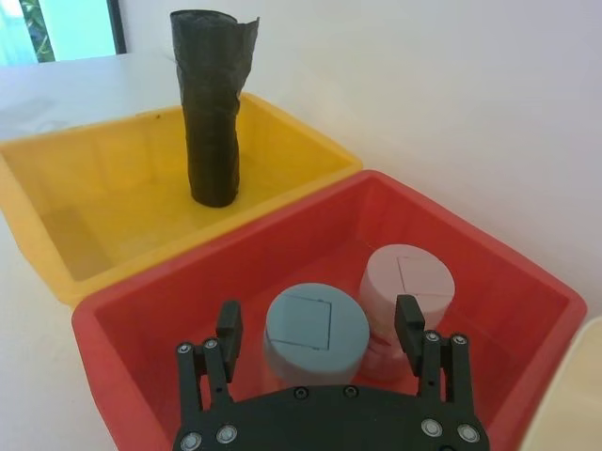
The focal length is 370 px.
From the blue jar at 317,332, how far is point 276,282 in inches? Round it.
About 4 inches

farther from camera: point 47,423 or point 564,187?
Point 564,187

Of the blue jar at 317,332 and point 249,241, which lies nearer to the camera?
The blue jar at 317,332

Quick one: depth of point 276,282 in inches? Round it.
About 10 inches

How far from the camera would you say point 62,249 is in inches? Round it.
About 11 inches

